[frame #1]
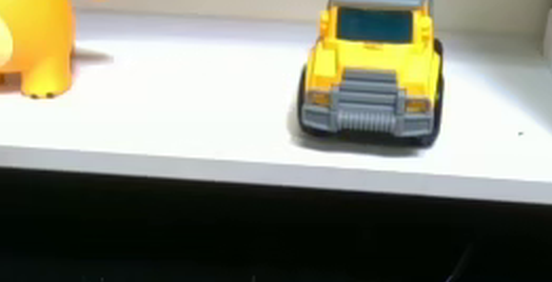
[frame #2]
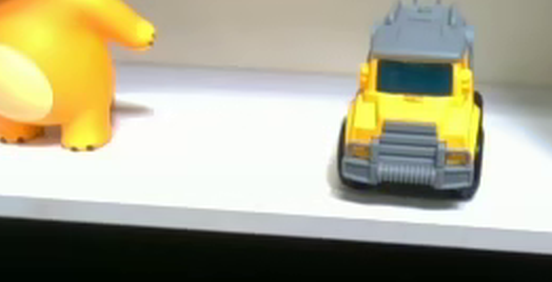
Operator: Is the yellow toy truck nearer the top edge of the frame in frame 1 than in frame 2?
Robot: Yes.
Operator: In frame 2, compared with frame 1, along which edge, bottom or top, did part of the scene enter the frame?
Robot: Top.
